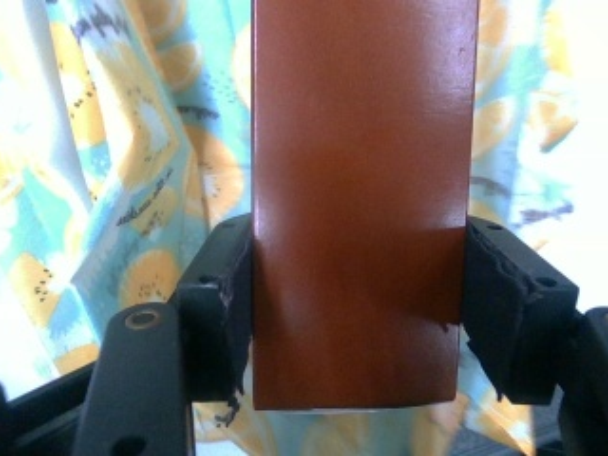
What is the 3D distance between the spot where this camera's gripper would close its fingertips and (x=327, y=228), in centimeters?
2.4

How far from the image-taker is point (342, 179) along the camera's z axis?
3.51 inches

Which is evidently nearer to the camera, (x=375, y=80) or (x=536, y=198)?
(x=375, y=80)

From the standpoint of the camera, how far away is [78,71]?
0.512 feet

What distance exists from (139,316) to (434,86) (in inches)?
2.91

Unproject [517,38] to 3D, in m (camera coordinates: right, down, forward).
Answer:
(0.073, -0.064, 0.138)

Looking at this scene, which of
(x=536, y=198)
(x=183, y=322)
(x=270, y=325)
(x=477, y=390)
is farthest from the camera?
(x=477, y=390)

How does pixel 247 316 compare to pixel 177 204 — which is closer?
pixel 247 316

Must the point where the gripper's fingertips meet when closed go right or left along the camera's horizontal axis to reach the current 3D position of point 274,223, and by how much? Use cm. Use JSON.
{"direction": "left", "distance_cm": 1.8}

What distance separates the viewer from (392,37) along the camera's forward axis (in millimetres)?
86

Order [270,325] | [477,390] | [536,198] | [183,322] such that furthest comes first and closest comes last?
[477,390] → [536,198] → [270,325] → [183,322]

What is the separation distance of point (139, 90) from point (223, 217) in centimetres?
8.0

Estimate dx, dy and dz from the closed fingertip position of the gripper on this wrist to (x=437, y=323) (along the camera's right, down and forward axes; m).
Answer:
(0.019, 0.015, -0.019)

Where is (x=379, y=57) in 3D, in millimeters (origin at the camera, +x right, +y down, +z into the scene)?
(16, -36, 87)

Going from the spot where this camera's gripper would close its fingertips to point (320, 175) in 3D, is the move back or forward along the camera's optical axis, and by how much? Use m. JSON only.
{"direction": "back", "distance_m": 0.023}

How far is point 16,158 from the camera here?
166mm

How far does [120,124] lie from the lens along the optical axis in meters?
0.110

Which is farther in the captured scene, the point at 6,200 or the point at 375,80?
the point at 6,200

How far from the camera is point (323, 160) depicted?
3.50 inches

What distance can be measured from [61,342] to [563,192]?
0.721 feet

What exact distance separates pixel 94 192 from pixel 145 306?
11.4 cm

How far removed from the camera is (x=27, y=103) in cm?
16.1

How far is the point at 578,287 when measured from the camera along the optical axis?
67mm

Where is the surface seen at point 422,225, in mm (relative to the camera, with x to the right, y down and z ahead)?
(26, -1, 91)

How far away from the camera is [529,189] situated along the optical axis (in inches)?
6.19

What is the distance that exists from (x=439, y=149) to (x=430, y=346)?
4.5cm

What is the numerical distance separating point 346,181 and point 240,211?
111 millimetres
